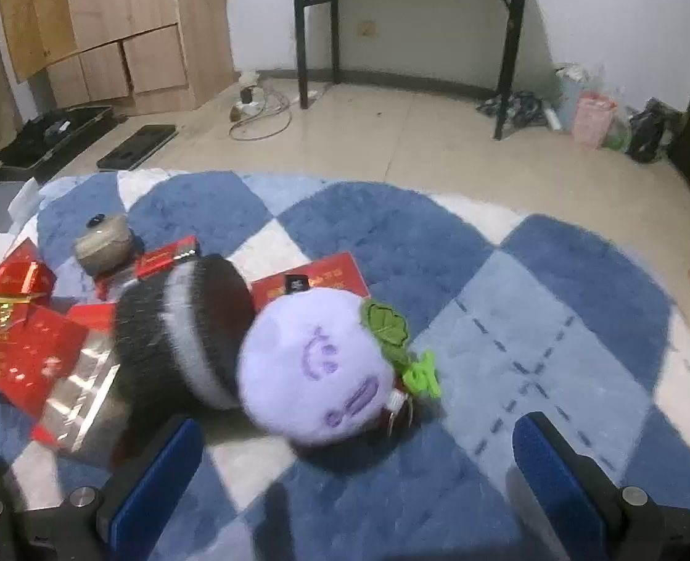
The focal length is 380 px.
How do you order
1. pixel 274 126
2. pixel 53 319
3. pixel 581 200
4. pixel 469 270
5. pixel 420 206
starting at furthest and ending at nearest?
pixel 274 126
pixel 581 200
pixel 420 206
pixel 469 270
pixel 53 319

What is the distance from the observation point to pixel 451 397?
17.6cm

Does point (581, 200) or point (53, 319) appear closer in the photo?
point (53, 319)

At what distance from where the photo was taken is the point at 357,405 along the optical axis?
0.133m

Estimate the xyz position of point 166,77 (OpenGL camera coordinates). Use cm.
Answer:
(-89.3, 103.8, -161.2)

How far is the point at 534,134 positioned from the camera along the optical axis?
5.009ft

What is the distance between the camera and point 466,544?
0.131 meters

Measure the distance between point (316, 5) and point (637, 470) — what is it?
6.864 ft

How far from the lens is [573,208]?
1168 mm

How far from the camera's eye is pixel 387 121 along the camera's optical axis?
1534mm

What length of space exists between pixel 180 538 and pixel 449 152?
1455 millimetres

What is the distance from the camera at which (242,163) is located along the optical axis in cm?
133.3

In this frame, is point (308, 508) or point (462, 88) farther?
point (462, 88)

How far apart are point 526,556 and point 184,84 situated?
2.066m

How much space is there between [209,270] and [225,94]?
6.647 feet

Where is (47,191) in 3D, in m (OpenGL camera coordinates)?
(-0.355, 0.115, -0.354)

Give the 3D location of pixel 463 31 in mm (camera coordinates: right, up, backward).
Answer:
(552, 1215, -1527)

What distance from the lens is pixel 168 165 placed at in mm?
1359

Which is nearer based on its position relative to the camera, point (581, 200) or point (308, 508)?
point (308, 508)

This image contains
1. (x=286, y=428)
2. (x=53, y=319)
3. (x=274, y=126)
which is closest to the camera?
(x=286, y=428)

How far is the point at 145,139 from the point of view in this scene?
143.2cm

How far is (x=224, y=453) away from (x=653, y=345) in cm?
25.7

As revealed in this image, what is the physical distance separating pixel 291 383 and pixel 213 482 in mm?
78
